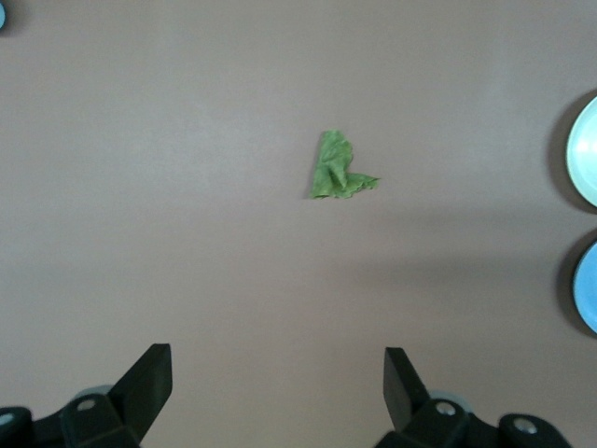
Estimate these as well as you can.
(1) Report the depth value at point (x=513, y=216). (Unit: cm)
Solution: 57.5
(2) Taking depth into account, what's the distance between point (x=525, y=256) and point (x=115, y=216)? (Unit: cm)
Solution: 68.4
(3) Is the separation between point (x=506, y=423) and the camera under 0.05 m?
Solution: No
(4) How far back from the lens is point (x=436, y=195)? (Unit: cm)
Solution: 57.8
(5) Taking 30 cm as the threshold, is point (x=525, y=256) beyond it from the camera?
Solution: Yes
